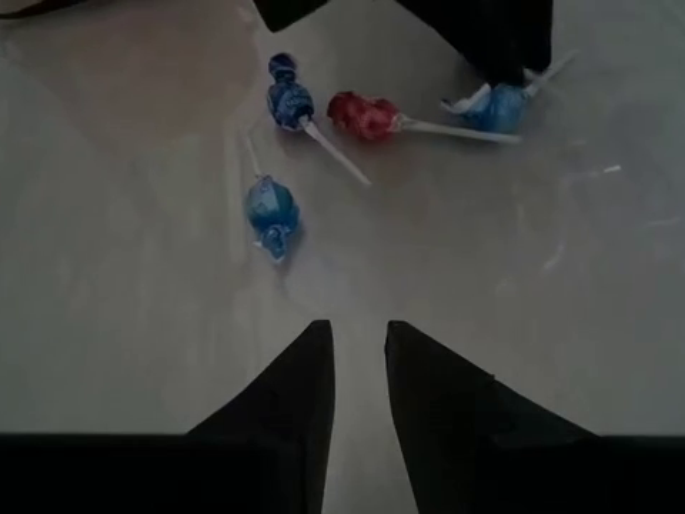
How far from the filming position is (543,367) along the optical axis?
14.9 centimetres

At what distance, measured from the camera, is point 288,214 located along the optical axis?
178mm

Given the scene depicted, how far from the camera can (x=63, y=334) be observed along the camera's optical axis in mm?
171

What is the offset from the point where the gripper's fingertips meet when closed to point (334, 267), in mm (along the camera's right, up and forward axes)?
(-8, 15, 66)

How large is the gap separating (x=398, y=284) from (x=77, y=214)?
0.147 metres

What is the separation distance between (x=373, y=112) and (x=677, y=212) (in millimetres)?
121

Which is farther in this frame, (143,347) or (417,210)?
(417,210)

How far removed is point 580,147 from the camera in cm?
19.6

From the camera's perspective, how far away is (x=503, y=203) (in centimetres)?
18.5

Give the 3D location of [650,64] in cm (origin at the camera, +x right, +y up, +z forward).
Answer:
(14.1, 8.8, 22.0)

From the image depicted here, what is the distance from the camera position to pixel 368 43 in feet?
0.819

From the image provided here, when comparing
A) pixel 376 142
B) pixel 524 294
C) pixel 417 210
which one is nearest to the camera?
pixel 524 294

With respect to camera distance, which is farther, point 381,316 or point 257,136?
point 257,136

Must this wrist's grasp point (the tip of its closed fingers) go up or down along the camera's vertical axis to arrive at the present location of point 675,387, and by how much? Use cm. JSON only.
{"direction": "down", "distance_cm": 2.0}

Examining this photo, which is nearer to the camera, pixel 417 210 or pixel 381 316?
pixel 381 316

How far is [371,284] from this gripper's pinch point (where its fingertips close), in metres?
0.062

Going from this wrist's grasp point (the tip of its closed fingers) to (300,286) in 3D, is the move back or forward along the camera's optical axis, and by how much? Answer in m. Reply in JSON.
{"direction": "forward", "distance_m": 0.063}

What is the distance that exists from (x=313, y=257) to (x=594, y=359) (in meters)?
0.100

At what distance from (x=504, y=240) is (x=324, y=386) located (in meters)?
0.122

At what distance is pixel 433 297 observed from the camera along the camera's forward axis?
0.543ft

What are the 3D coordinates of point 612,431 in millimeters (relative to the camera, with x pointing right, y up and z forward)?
(78, -51, 137)

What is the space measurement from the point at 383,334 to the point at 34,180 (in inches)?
7.29

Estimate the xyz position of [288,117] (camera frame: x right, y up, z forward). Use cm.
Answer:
(-2.4, 6.2, 20.7)

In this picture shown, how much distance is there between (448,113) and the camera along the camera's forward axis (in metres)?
0.214

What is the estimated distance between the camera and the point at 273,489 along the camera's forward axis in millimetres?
36

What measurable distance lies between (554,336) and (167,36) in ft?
0.870

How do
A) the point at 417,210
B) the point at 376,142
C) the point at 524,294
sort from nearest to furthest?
1. the point at 524,294
2. the point at 417,210
3. the point at 376,142
